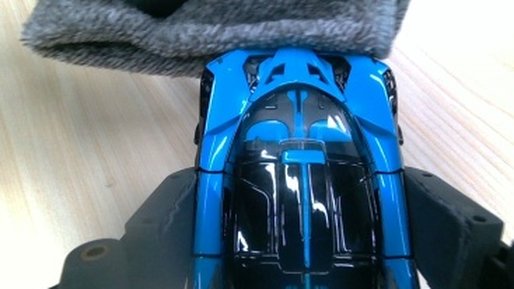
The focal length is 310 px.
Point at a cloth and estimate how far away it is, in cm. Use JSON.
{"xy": [205, 32], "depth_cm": 11.7}
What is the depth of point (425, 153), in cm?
17.3
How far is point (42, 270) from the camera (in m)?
0.148
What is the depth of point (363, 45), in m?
0.094
